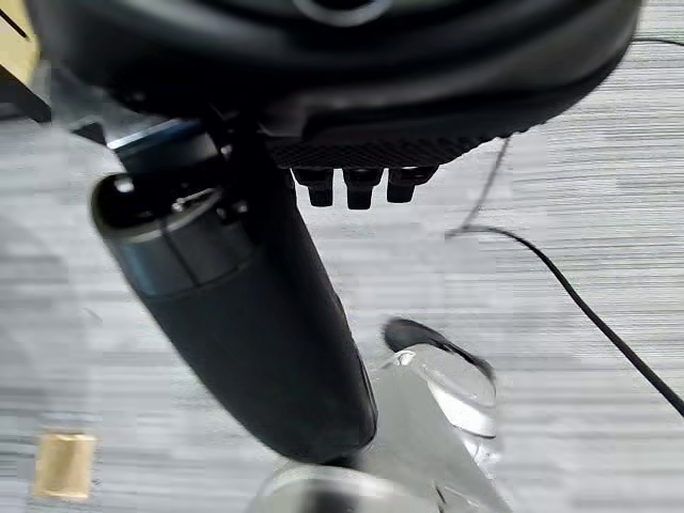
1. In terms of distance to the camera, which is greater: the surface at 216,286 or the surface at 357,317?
The surface at 357,317.
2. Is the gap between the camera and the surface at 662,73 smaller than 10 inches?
No.
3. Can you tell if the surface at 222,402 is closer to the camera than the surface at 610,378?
Yes.
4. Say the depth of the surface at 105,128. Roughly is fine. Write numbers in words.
Two inches.
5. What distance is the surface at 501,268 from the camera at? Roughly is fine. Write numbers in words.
Twenty-five inches.
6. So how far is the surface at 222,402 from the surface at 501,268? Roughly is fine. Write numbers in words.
Twenty-six inches.
